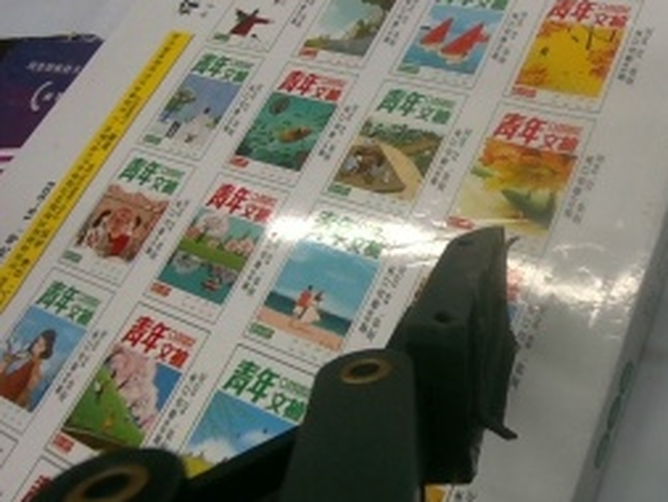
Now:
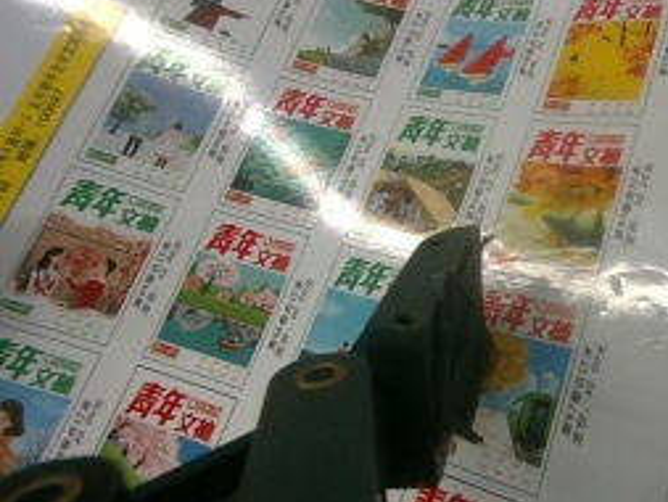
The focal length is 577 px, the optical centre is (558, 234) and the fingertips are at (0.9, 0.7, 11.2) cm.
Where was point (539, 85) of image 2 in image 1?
[510, 72]
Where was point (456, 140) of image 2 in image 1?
[428, 112]
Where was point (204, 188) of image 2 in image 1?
[215, 156]
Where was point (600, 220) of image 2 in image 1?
[553, 199]
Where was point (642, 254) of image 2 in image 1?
[586, 232]
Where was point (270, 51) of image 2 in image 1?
[284, 44]
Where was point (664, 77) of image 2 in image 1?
[621, 82]
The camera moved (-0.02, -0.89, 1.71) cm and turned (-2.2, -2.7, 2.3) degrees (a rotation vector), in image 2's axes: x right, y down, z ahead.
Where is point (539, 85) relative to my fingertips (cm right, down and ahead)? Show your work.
In image 1: (510, 72)
Lens distortion: too large to triangulate
Depth by eye ~ 12.3 cm
Right of the camera = (x - centre x) * depth / focal length = (539 - 558) * 12.3 / 577 = -0.4 cm
Down from the camera = (y - centre y) * depth / focal length = (85 - 234) * 12.3 / 577 = -3.2 cm
From the fingertips = (right, down, depth) - fingertips = (-0.4, -3.2, 12.3) - (0.9, 0.7, 11.2) = (-1.3, -3.9, 1.1) cm
Between the fingers? no
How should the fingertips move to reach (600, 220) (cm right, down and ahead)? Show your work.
In image 1: (553, 199)
Lens distortion: small
Corrected for the turn = (553, 199) rotated by (2.2, 2.7, -2.3) degrees = (578, 176)
Disparity in y = 176 - 220 = -44 px
Pixels from centre = 176 - 234 = -58 px
Depth = (focal length * move down - pixels from centre * move ahead) / disparity = (577 * (-0.89) - (-58) * 1.71) / (-44) = (-513.53 - (-99.18)) / (-44) = -414.35 / (-44) = 9.4 cm
Right of the camera = (x - centre x) * depth / focal length = (600 - 558) * 9.4 / 577 = 0.7 cm
Down from the camera = (y - centre y) * depth / focal length = (220 - 234) * 9.4 / 577 = -0.2 cm
From the fingertips = (right, down, depth) - fingertips = (0.7, -0.2, 9.4) - (0.9, 0.7, 11.2) = (-0.2, -0.9, -1.8) cm
Between the fingers? maybe
